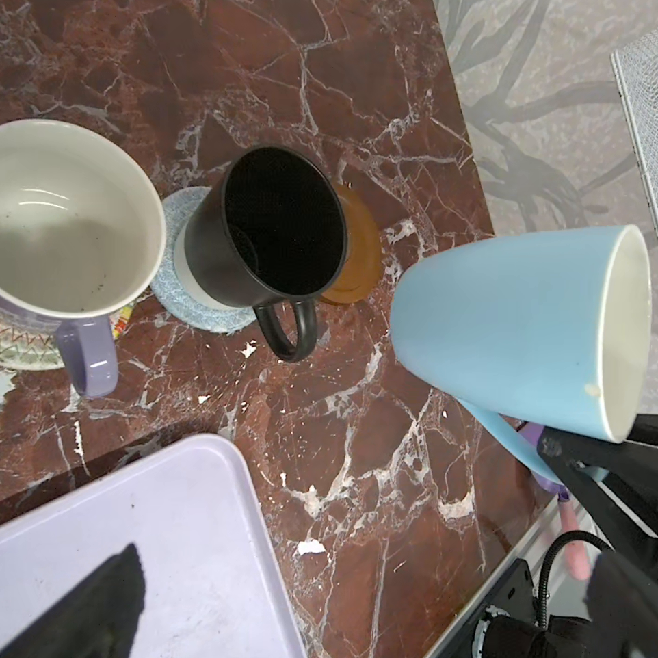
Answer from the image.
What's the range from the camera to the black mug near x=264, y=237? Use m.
The black mug near x=264, y=237 sits about 0.353 metres away.
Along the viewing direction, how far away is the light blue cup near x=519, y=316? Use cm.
Maybe 18.5 centimetres.
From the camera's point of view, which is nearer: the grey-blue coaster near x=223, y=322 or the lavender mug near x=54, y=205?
I'd say the lavender mug.
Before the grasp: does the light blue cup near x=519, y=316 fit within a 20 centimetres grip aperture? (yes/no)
Yes.
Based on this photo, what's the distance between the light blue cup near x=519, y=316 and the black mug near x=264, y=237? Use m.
About 0.225 metres.
